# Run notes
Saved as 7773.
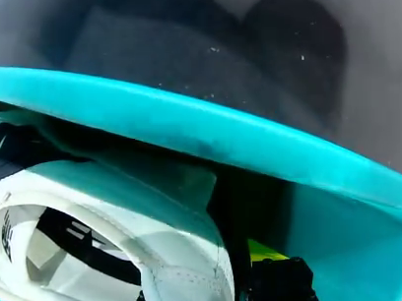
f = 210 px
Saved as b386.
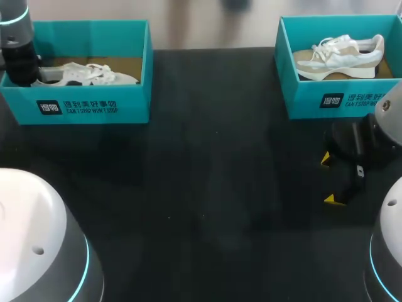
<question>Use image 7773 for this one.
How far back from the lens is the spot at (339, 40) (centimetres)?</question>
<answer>15.7 cm</answer>
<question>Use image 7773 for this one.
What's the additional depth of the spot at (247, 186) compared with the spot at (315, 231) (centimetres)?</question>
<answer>6.6 cm</answer>
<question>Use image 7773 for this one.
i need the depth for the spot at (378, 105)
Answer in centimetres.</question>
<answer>16.1 cm</answer>
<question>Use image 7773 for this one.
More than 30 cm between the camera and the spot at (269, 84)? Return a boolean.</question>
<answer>False</answer>
